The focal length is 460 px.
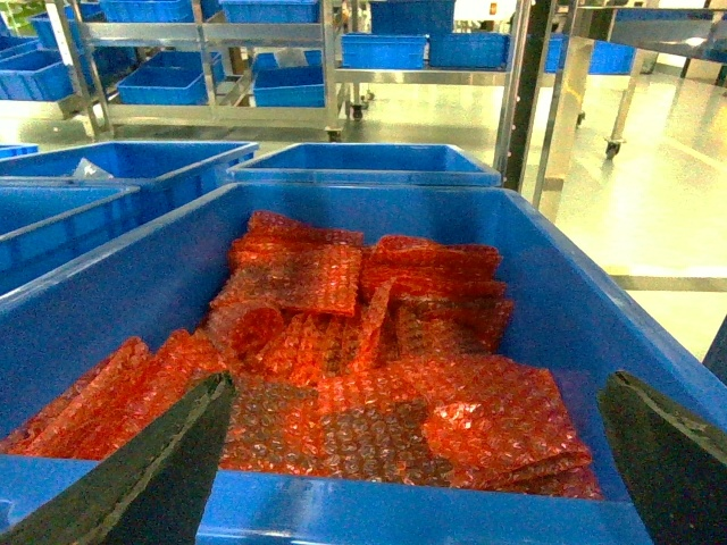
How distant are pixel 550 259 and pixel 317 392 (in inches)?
7.98

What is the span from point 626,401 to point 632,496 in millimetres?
19

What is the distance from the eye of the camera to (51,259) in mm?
413

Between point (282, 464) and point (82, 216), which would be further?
point (82, 216)

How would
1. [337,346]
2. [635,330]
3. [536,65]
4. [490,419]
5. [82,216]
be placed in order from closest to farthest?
[635,330] < [490,419] < [337,346] < [82,216] < [536,65]

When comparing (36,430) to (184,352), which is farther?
(184,352)

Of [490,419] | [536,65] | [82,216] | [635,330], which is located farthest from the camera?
[536,65]

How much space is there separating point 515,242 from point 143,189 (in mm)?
443

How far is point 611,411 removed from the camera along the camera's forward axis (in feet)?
0.320

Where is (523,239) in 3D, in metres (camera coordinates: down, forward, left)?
(-0.041, 0.430, -0.145)

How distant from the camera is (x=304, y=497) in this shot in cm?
13.1

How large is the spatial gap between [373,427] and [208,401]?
0.191m

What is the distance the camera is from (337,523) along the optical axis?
0.125 m

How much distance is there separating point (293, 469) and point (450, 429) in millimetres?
87

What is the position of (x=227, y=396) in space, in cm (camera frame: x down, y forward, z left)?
(2.5, 9.9, 3.1)

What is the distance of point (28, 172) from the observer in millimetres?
784

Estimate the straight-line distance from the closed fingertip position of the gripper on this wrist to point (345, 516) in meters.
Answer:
0.052

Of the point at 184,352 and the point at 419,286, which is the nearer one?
the point at 184,352

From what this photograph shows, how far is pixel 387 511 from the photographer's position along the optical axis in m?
0.128

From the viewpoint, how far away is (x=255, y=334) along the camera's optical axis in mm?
363

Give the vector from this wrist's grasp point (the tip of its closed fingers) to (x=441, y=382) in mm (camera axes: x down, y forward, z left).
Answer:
(40, 186, -36)

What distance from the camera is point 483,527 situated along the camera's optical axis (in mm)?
123

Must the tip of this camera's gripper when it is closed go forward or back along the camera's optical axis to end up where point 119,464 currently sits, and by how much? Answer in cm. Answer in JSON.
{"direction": "back", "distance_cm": 3.1}

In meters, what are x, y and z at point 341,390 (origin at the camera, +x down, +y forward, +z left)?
(0.071, 0.301, 0.018)

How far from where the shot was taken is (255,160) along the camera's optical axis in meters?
0.696

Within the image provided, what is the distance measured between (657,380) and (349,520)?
0.502 ft

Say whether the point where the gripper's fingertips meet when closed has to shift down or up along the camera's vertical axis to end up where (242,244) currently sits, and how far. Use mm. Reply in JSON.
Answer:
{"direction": "up", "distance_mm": 65}
